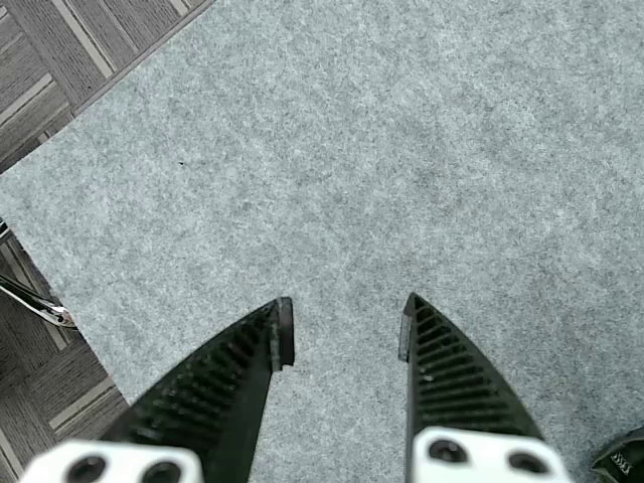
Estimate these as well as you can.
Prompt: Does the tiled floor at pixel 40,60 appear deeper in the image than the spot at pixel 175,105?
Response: yes

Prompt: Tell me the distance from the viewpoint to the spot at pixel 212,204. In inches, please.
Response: 11.0 inches from the camera.

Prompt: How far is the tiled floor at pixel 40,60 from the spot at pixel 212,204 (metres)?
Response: I'd say 1.144 metres.

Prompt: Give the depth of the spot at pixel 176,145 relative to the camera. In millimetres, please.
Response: Roughly 285 millimetres.

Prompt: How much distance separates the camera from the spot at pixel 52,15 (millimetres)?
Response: Maybe 1149 millimetres.

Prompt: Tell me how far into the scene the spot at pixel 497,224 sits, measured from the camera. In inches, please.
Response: Somewhere near 9.9 inches.

